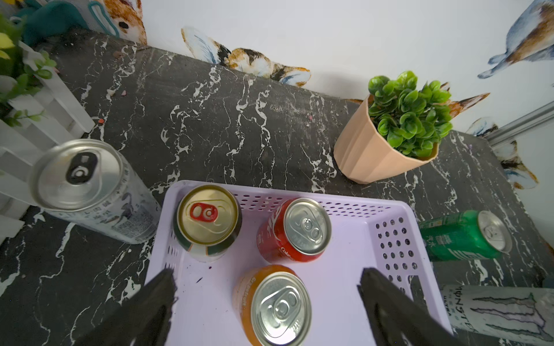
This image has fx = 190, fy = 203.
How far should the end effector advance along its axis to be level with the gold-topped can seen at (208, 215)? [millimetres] 80 mm
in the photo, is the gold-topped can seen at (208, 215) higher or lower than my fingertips higher
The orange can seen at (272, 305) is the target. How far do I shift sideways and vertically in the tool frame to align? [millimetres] 1 mm right, 84 mm down
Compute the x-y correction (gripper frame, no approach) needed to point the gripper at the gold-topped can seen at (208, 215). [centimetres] 5.8 cm left, 2.9 cm down
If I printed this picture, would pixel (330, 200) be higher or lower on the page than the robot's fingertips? higher
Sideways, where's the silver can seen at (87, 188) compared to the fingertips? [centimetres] 13.2 cm left
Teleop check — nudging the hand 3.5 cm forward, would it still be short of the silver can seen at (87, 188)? yes
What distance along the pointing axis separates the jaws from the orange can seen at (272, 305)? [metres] 0.036 m
